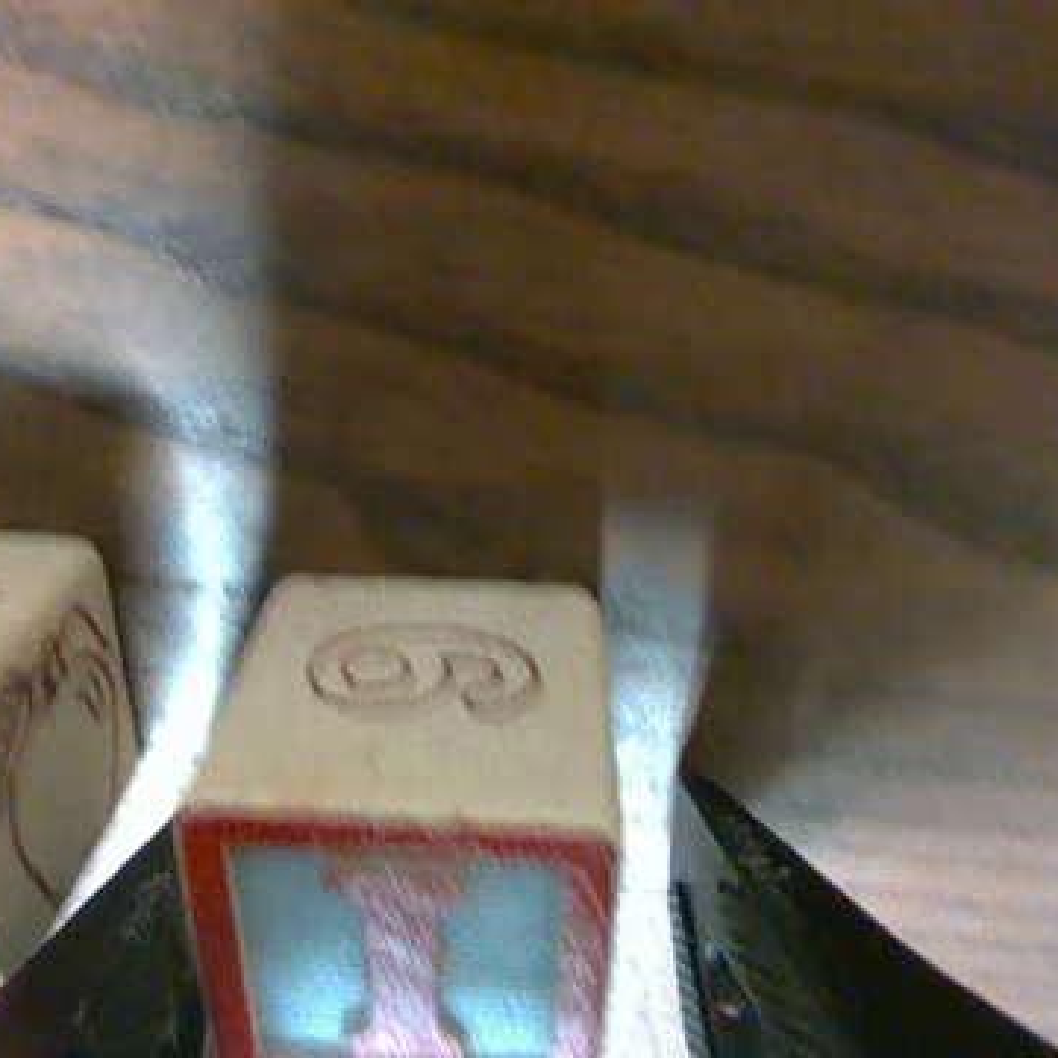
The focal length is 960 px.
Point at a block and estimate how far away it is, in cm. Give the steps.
Location: (404, 812)
Endpoints: (180, 818), (618, 818)
Span in the image = 618 − 180 = 438 px
Actual span ≈ 2.9 cm
Depth = focal length × actual span ÷ span in the image = 960 × 2.9 ÷ 438 = 6.4 cm
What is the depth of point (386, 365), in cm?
7.9
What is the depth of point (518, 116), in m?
0.070
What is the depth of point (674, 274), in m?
0.073
